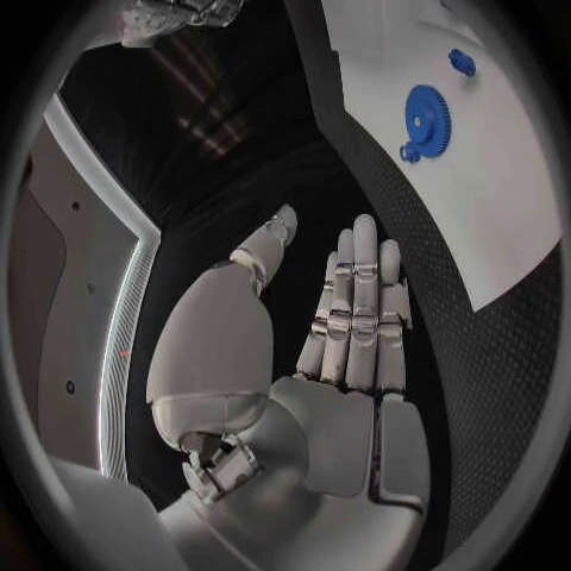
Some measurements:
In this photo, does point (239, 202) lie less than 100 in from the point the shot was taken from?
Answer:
Yes
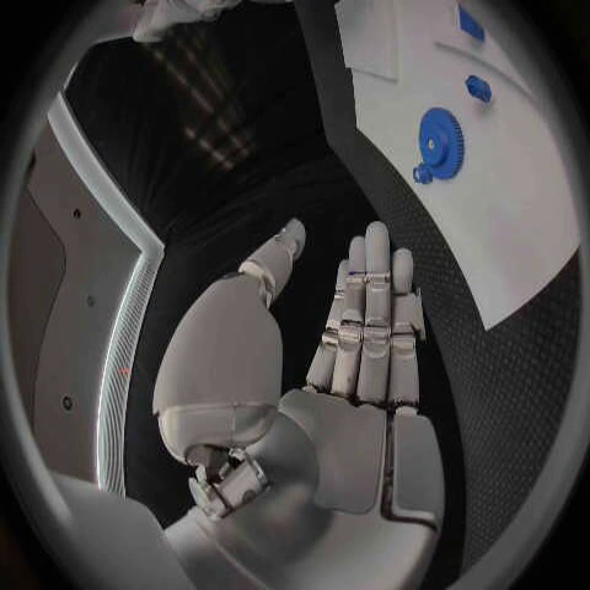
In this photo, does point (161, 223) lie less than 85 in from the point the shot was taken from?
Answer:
Yes
